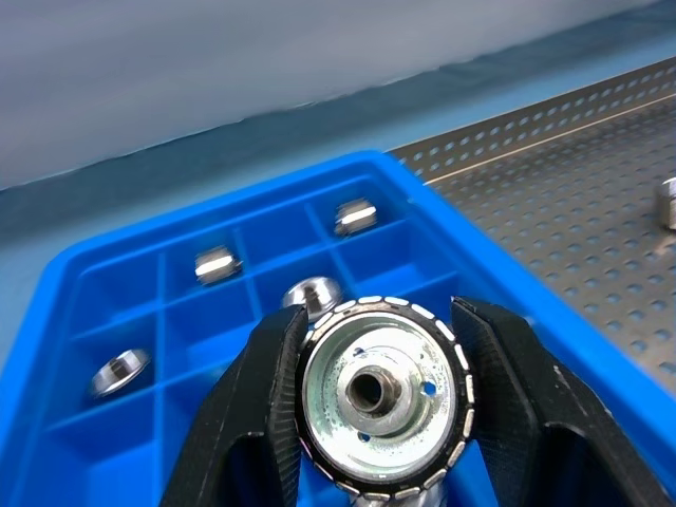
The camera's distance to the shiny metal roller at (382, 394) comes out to 3.1 inches.
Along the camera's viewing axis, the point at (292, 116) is 22.7 inches out.
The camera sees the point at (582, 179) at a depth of 13.4 inches.
